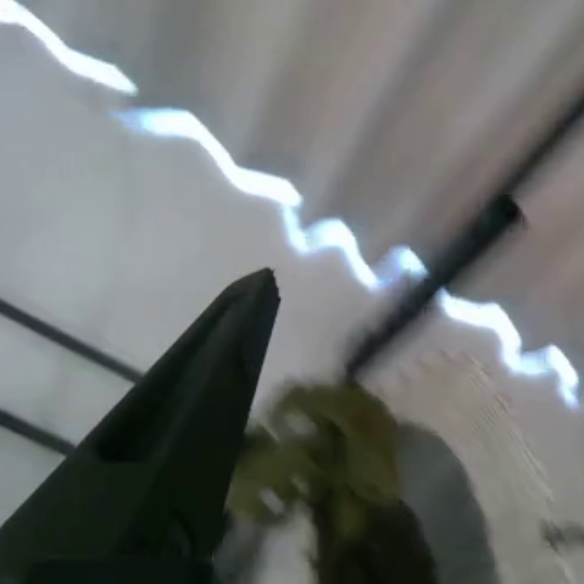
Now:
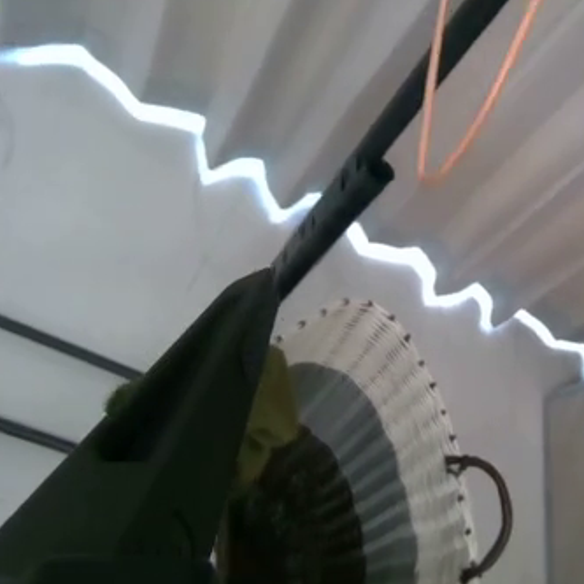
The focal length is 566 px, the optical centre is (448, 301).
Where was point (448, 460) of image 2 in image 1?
[545, 528]
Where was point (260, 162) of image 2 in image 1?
[349, 230]
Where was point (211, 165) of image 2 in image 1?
[302, 227]
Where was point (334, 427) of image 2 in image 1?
[418, 487]
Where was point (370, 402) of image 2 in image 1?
[460, 462]
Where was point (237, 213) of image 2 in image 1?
[329, 277]
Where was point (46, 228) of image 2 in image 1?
[156, 280]
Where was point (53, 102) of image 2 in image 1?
[171, 167]
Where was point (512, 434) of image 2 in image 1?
out of view
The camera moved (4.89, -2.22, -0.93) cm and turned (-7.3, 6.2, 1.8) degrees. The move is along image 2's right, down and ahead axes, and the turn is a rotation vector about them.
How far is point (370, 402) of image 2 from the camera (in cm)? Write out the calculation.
In image 1: (460, 462)
Lens distortion: small
Without the rotation = (460, 462) rotated by (7.3, -6.2, -1.8) degrees = (403, 387)
Parallax in x = 403 − 370 = 33 px
Pixels from centre = 403 − 448 = -45 px
Depth = (focal length × move right − pixels from centre × move ahead) ÷ parallax = (566 × 4.89 − (-45) × (-0.93)) ÷ 33 = (2767.74 − 41.85) ÷ 33 = 2725.89 ÷ 33 = 82.6 cm
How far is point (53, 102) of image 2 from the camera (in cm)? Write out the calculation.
In image 1: (171, 167)
Lens distortion: too large to triangulate
Estimated depth ≈ 108.2 cm
